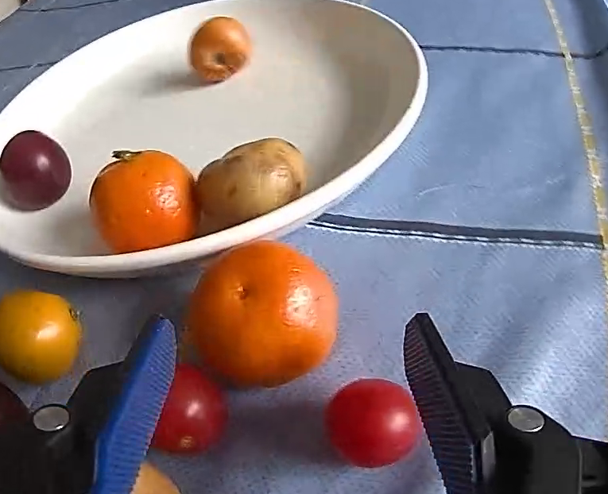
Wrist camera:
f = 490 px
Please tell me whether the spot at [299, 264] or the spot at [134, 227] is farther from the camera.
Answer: spot at [134, 227]
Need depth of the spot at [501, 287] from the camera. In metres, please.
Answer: 0.175
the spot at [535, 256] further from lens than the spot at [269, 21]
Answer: nope
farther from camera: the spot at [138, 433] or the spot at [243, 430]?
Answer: spot at [243, 430]
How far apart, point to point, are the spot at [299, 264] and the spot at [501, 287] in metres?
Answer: 0.080
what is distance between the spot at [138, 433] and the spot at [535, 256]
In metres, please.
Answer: 0.157
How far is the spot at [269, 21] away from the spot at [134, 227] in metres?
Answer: 0.213
